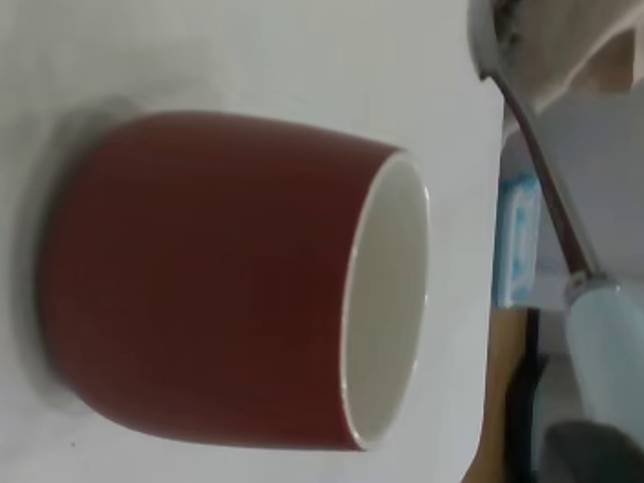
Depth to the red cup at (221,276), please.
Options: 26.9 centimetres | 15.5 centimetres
26.9 centimetres
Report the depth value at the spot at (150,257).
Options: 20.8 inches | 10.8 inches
10.8 inches
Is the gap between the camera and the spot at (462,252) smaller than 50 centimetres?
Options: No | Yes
No
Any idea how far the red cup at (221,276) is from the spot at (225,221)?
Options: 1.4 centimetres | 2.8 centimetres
1.4 centimetres
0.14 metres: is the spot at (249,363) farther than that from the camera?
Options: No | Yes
Yes
